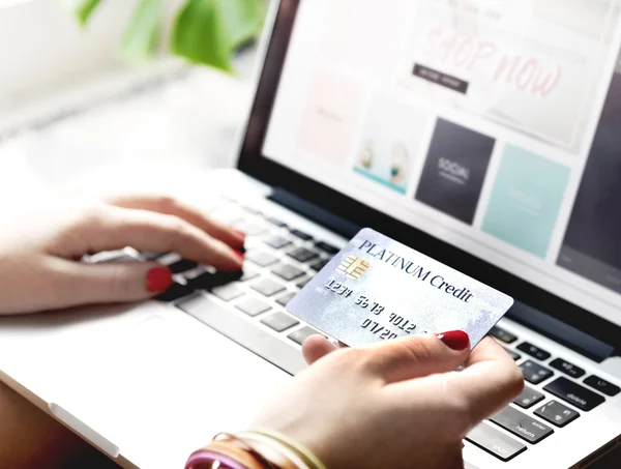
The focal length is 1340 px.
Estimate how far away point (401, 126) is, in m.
0.738
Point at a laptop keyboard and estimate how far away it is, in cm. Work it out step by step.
Pixel: (294, 270)
Edges: (145, 254), (580, 415)
Apparent size = √((580 - 145)² + (415 - 254)²) = 464 px
Real size ≈ 23.7 cm
Distance = focal length × real size / apparent size = 1340 × 23.7 / 464 = 68.4 cm
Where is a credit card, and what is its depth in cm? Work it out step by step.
Pixel: (394, 294)
Edges: (301, 290), (512, 302)
Apparent size = √((512 - 301)² + (302 - 290)²) = 211 px
Real size ≈ 9.6 cm
Distance = focal length × real size / apparent size = 1340 × 9.6 / 211 = 61.0 cm
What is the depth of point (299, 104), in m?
0.779
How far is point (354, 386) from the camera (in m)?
0.554
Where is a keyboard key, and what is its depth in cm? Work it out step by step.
Pixel: (244, 332)
Edges: (182, 299), (306, 368)
Apparent size = √((306 - 182)² + (368 - 299)²) = 142 px
Real size ≈ 7.1 cm
Distance = focal length × real size / apparent size = 1340 × 7.1 / 142 = 67.0 cm
